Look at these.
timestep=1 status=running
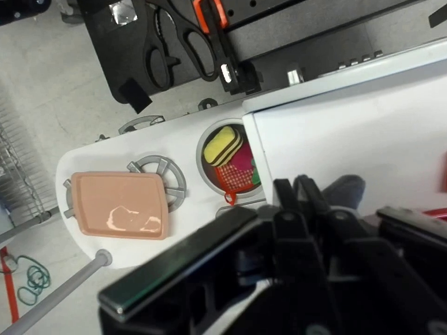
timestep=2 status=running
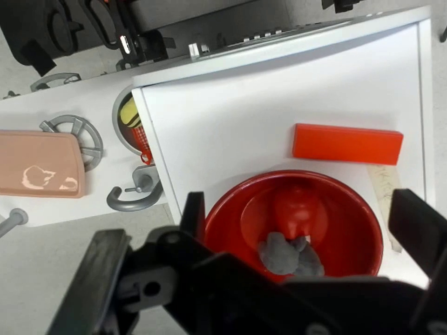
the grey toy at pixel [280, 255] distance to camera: 31.1 cm
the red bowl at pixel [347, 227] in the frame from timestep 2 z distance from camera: 31.5 cm
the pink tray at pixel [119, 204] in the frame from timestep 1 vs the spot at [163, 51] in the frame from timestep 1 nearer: The spot at [163, 51] in the frame from timestep 1
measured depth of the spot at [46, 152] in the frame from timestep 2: 73.1 cm
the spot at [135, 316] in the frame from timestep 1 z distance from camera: 8.2 cm
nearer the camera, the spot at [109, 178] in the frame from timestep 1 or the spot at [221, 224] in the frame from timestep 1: The spot at [221, 224] in the frame from timestep 1
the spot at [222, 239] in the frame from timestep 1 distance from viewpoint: 11.2 cm
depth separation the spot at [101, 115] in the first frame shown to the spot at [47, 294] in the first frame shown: 29.8 cm
